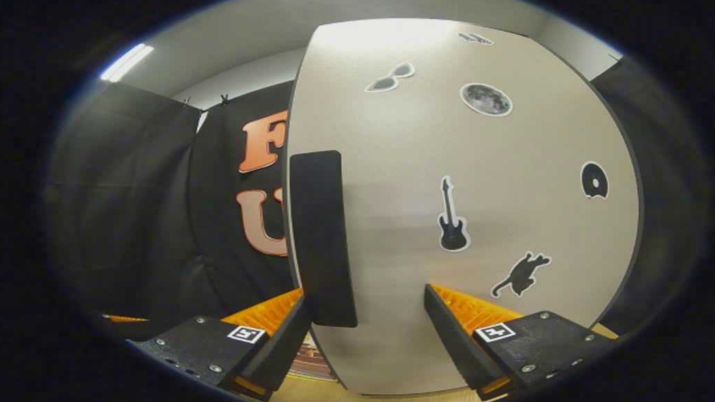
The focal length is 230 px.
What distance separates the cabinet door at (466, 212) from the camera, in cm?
14.5
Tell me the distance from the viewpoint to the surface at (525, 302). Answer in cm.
12.5
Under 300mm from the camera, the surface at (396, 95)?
yes
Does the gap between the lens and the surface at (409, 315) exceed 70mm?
yes
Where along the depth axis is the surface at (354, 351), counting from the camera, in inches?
5.8
